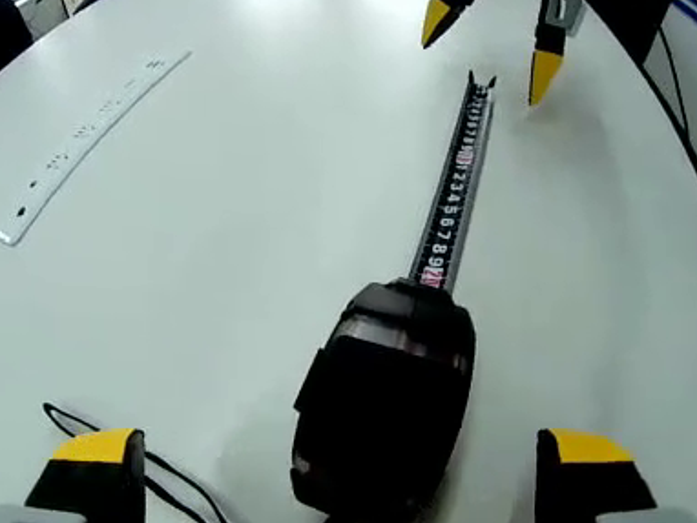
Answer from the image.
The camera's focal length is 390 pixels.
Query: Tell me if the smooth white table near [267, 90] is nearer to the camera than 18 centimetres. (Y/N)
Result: N
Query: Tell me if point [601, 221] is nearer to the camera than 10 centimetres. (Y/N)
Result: N
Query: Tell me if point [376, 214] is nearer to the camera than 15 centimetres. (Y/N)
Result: N
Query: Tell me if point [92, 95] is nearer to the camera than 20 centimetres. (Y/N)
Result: N
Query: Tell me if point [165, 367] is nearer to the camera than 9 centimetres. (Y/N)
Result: N
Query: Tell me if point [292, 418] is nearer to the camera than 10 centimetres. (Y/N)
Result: N
